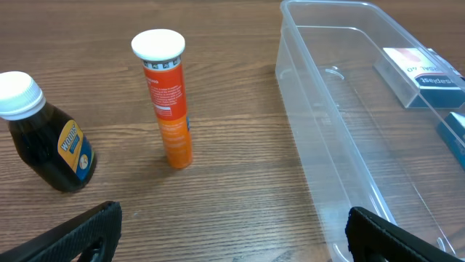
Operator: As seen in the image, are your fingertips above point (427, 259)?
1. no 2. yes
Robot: 2.
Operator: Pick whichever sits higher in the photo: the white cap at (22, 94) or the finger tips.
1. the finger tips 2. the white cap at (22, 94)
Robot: 2.
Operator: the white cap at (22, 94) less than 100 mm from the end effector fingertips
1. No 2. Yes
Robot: 1.
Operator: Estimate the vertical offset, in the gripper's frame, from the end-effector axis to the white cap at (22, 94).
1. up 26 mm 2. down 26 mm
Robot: 1.
